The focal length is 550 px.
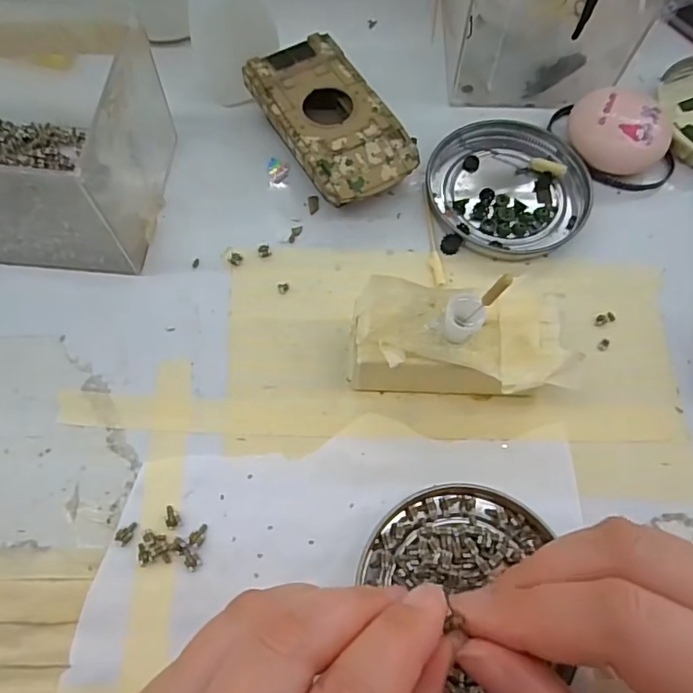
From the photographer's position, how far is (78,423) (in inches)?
9.14

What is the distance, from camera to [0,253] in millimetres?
257

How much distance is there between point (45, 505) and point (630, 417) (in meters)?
0.24

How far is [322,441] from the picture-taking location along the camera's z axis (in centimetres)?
22.9

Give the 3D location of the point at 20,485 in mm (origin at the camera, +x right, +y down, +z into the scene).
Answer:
(-130, 55, 221)

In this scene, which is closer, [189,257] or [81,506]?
[81,506]

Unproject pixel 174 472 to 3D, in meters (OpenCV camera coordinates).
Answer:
(-0.069, 0.051, 0.224)

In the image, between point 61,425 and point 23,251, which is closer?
point 61,425

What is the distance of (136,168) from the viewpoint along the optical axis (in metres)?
0.28

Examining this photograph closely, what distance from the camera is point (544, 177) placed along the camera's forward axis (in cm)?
28.0

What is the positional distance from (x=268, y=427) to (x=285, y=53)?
18.9 centimetres

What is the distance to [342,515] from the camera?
0.22 m

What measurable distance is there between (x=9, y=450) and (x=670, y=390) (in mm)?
280

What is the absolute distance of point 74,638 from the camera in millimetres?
197

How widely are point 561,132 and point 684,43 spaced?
0.10 meters

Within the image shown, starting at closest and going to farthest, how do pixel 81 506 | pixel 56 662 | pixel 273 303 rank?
pixel 56 662 < pixel 81 506 < pixel 273 303

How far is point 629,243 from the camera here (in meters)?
0.27

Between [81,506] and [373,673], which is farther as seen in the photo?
[81,506]

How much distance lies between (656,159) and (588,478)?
0.16 metres

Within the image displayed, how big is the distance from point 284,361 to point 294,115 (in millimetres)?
121

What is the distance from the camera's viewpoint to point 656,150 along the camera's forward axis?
0.886ft

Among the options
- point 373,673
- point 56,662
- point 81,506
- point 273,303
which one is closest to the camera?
point 373,673

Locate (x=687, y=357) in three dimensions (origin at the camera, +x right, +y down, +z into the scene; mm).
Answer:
(152, 5, 247)
